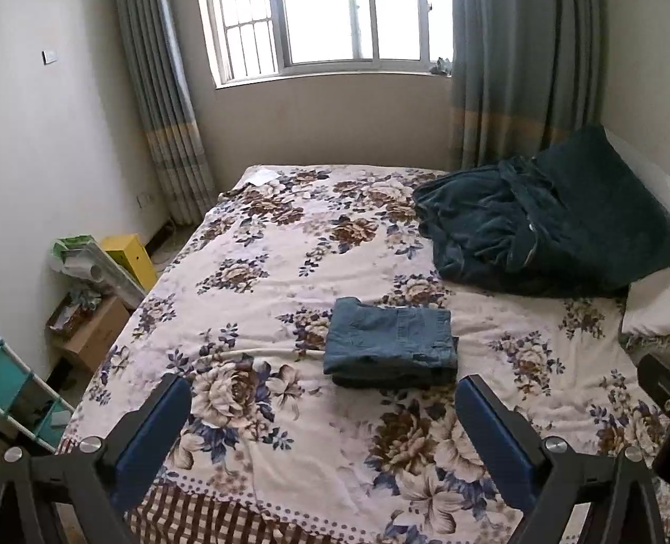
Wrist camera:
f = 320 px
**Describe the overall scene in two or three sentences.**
A bedroom holds a large bed with a floral cover, with a neatly folded blue-grey garment in the middle and a rumpled dark teal cloth near the right side. Behind the bed is a bright window with grey curtains on either side, and some boxes and other items sit on the floor to the left. Two dark gripper jaws reach in from the bottom of the view.

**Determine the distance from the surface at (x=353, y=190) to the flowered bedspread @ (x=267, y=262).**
~57.3 cm

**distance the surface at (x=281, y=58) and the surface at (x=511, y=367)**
~186.4 cm

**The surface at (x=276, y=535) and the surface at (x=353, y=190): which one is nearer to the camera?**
the surface at (x=276, y=535)

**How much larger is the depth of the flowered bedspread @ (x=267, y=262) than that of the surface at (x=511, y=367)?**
~34.7 cm

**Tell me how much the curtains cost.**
The photo doesn't show what the curtains cost, so I can't tell.

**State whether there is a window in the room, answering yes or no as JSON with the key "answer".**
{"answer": "yes"}

